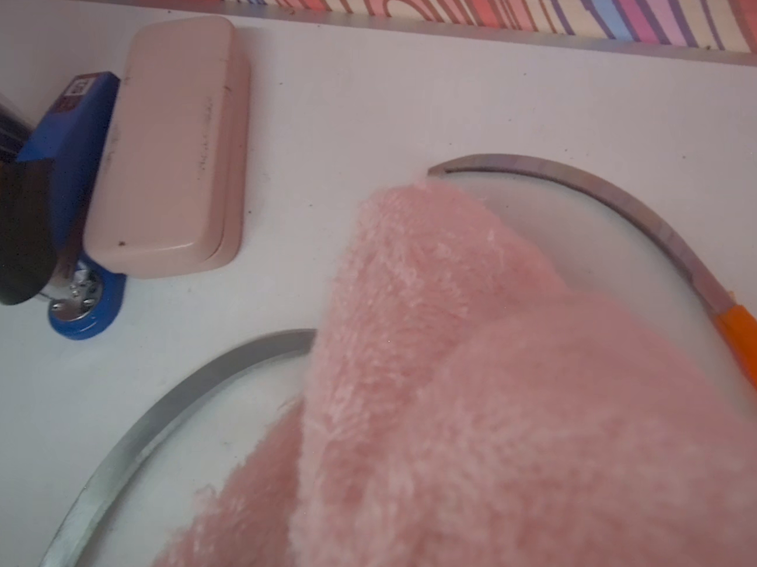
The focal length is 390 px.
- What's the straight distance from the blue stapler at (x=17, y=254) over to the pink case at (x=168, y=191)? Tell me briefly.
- Roughly 2.7 in in a straight line.
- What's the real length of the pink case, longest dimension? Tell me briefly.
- About 6.4 in.
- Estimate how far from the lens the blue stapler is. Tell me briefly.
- Somewhere near 6.9 in.
